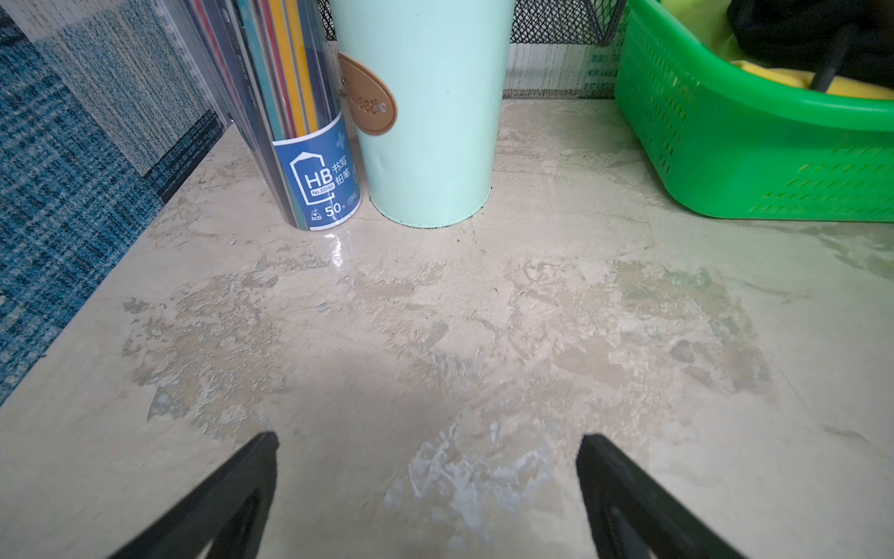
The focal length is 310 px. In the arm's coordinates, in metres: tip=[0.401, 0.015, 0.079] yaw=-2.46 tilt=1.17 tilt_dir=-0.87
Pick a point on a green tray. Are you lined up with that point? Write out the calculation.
Green tray: at (759, 148)
Where the gripper would land if it went straight down: (442, 485)
Error right in the image ≈ 0.191 m
Error up in the image ≈ 0.149 m
Image right, in the arm's axes = (cos(yaw), sin(yaw)) = (cos(-2.46), sin(-2.46)) = (-0.777, -0.630)
Image up, in the arm's axes = (-sin(yaw), cos(yaw)) = (0.630, -0.777)
Move = error right · image right + error up · image up = 0.191 · (-0.777, -0.630) + 0.149 · (0.630, -0.777) = (-0.055, -0.236) m
Goal = tip + move = (0.401, 0.015) + (-0.055, -0.236) = (0.346, -0.221) m
Distance to move = √((-0.055)² + (-0.236)²) = 0.242 m
Lined up (within 0.02 m)? 0.242 ≥ 0.02, so no
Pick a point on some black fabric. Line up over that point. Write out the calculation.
Black fabric: at (787, 31)
Where the gripper would land if it went straight down: (442, 485)
Error right in the image ≈ 0.199 m
Error up in the image ≈ 0.189 m
Image right, in the arm's axes = (cos(yaw), sin(yaw)) = (cos(-2.46), sin(-2.46)) = (-0.777, -0.630)
Image up, in the arm's axes = (-sin(yaw), cos(yaw)) = (0.630, -0.777)
Move = error right · image right + error up · image up = 0.199 · (-0.777, -0.630) + 0.189 · (0.630, -0.777) = (-0.036, -0.272) m
Goal = tip + move = (0.401, 0.015) + (-0.036, -0.272) = (0.365, -0.257) m
Distance to move = √((-0.036)² + (-0.272)²) = 0.274 m
Lined up to begin with (within 0.02 m)? 0.274 ≥ 0.02, so no
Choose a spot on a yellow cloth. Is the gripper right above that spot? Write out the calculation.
Yellow cloth: at (802, 78)
Where the gripper would land if it went straight down: (442, 485)
Error right in the image ≈ 0.191 m
Error up in the image ≈ 0.155 m
Image right, in the arm's axes = (cos(yaw), sin(yaw)) = (cos(-2.46), sin(-2.46)) = (-0.777, -0.630)
Image up, in the arm's axes = (-sin(yaw), cos(yaw)) = (0.630, -0.777)
Move = error right · image right + error up · image up = 0.191 · (-0.777, -0.630) + 0.155 · (0.630, -0.777) = (-0.051, -0.241) m
Goal = tip + move = (0.401, 0.015) + (-0.051, -0.241) = (0.350, -0.226) m
Distance to move = √((-0.051)² + (-0.241)²) = 0.246 m
Lined up (within 0.02 m)? 0.246 ≥ 0.02, so no
